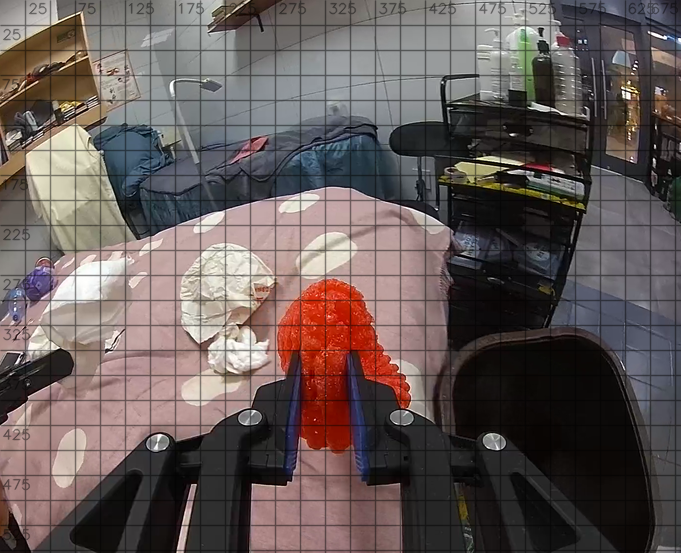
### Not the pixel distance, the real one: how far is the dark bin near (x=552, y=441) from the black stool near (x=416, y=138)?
about 0.998 metres

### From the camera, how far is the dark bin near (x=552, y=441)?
about 0.304 metres

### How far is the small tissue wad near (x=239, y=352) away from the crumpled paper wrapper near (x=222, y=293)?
about 0.078 metres

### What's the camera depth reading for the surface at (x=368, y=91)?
about 1.177 metres

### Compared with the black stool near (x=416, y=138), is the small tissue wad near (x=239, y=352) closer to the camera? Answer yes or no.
yes

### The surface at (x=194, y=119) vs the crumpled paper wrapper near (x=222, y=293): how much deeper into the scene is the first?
about 1.905 metres

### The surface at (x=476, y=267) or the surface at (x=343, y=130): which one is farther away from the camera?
the surface at (x=343, y=130)

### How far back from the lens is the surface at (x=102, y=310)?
about 0.132 metres

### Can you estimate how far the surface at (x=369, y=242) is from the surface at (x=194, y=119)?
about 2.671 metres

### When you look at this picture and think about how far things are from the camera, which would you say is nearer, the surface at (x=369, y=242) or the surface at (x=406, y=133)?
the surface at (x=369, y=242)

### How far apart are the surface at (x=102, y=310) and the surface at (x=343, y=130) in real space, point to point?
about 1.094 metres

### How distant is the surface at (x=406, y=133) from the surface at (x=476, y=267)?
about 0.615 metres

